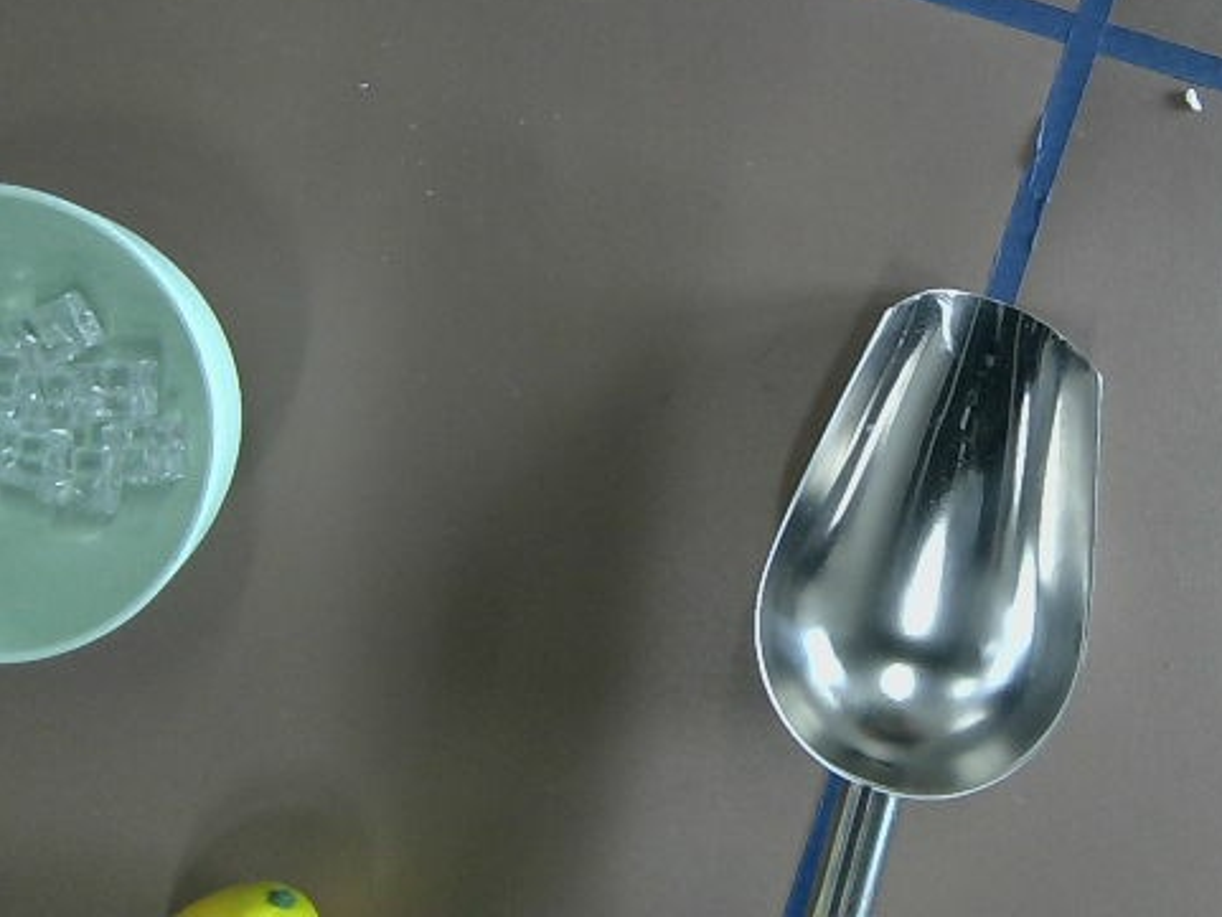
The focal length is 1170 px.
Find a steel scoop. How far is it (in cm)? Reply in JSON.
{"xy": [923, 600], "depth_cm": 36.3}
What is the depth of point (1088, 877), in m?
0.384
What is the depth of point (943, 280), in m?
0.376
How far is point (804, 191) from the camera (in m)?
0.376
